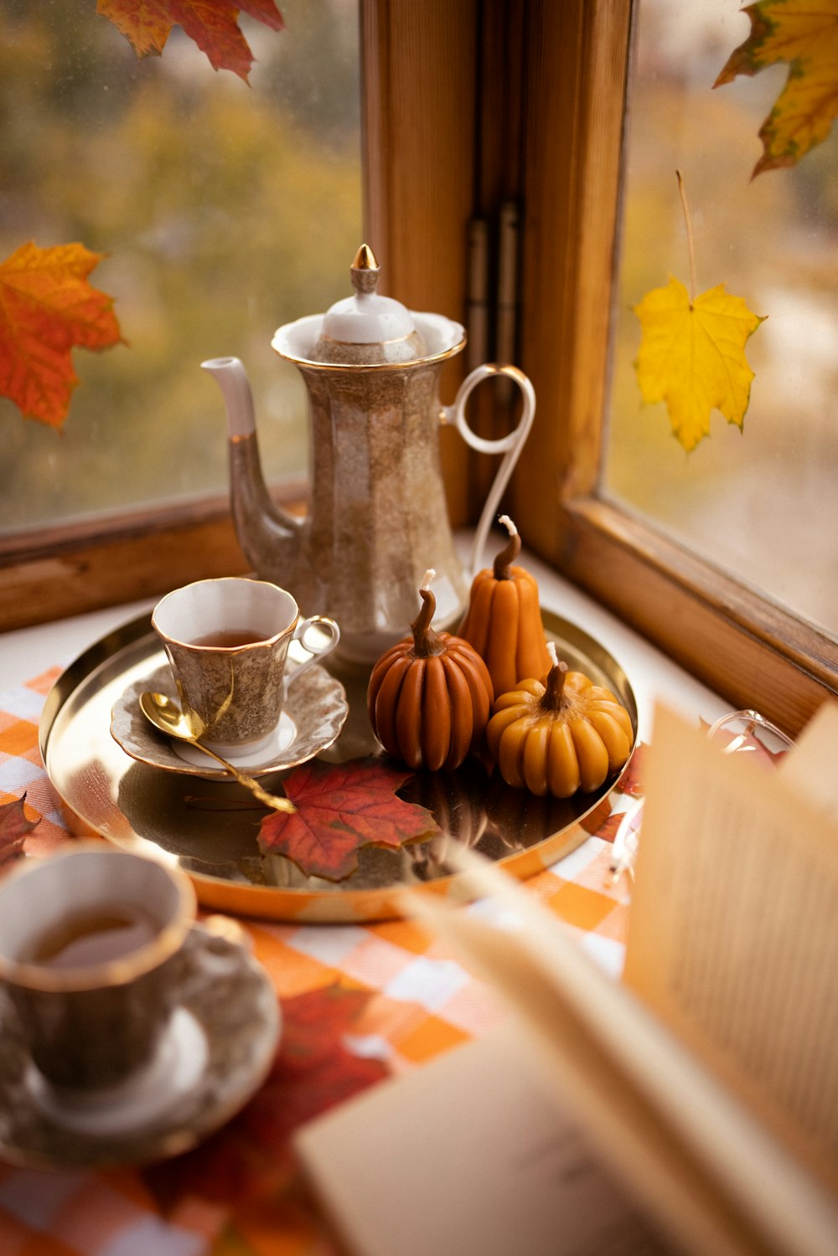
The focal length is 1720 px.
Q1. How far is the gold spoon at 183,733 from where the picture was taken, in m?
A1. 0.846 m, roughly.

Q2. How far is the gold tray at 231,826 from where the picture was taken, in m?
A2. 0.811 m, roughly.

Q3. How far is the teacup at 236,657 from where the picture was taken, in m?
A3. 0.813 m, roughly.

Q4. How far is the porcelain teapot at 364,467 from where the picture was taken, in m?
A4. 0.885 m, roughly.

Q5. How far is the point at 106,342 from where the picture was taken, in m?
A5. 0.972 m, roughly.

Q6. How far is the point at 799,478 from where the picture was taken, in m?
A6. 0.872 m, roughly.

